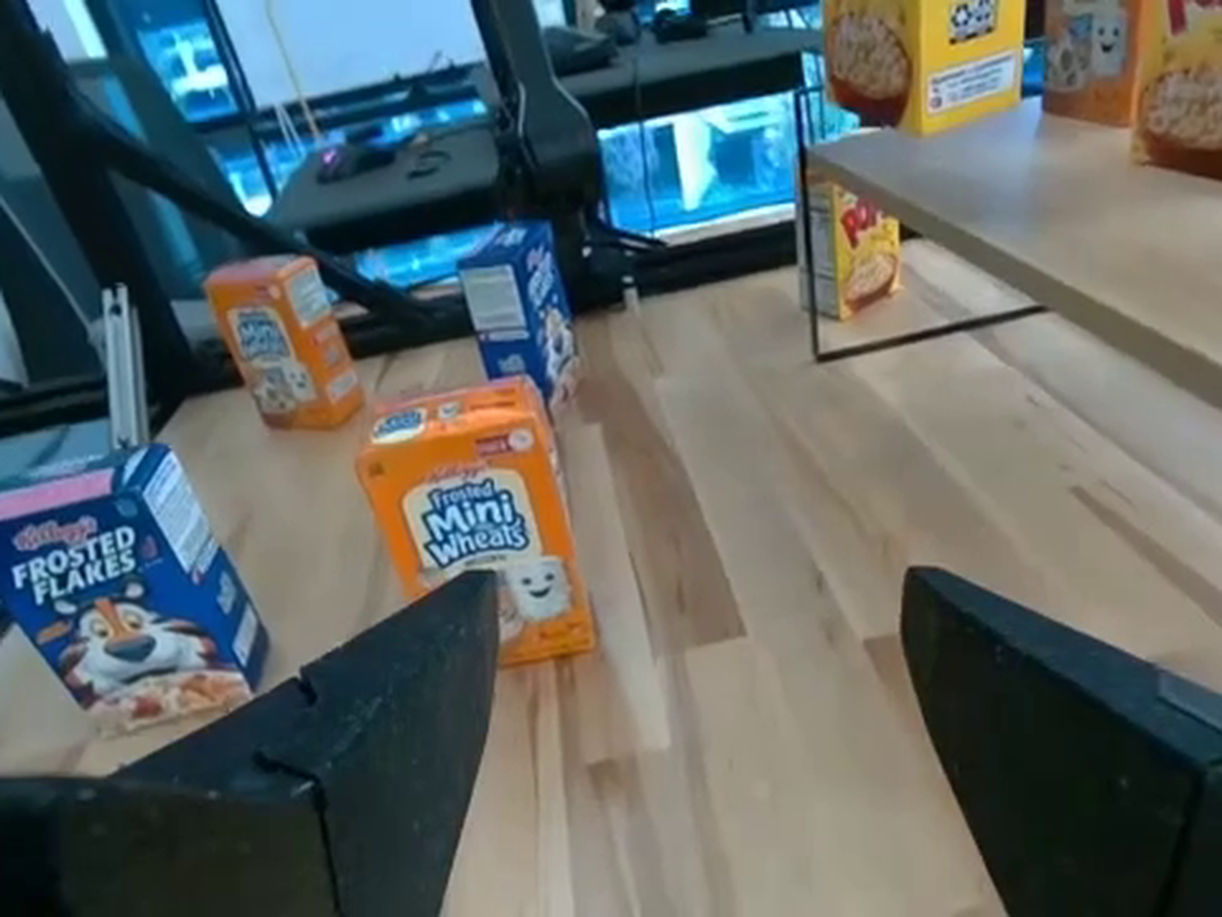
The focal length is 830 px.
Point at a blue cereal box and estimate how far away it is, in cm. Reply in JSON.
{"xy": [87, 538], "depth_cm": 33.3}
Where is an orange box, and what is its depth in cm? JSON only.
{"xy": [459, 459], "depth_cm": 32.3}
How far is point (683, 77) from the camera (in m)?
1.047
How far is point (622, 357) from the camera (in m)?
0.653
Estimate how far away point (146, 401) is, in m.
0.733
